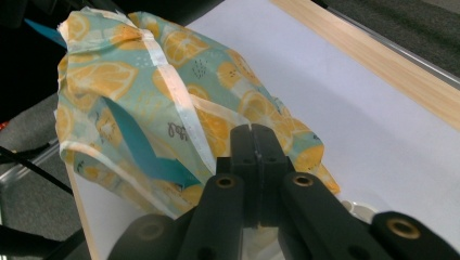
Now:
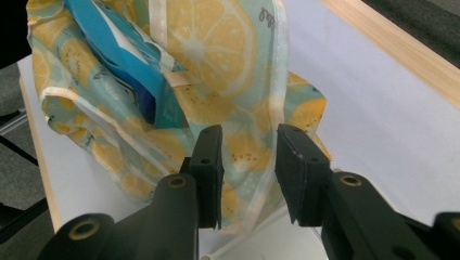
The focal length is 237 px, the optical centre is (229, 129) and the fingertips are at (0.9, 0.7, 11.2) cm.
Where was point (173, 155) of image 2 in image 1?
[192, 202]
